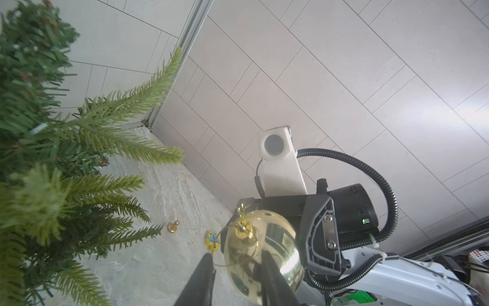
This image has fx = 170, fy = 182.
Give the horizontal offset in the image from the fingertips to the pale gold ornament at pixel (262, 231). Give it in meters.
right: 0.017 meters
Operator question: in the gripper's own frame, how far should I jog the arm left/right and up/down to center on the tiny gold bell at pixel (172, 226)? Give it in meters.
left: 0.183 meters, then down: 0.284 meters
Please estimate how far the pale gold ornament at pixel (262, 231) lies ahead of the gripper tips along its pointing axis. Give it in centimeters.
2.3 centimeters
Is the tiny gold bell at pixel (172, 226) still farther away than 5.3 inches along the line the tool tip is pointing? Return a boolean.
true
